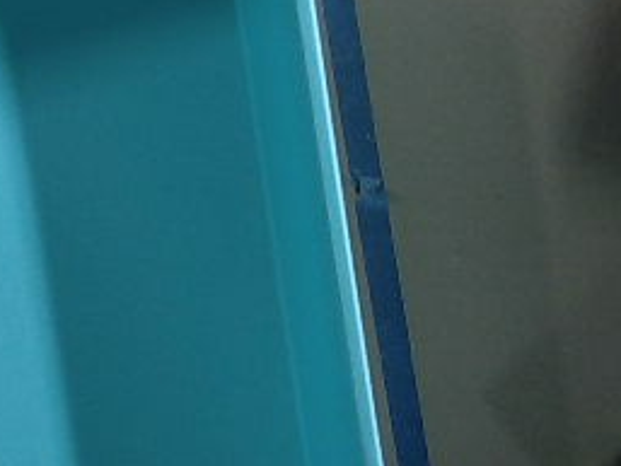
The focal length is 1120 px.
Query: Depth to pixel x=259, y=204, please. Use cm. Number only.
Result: 35.6
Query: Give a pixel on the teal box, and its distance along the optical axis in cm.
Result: x=322, y=119, 25.5 cm
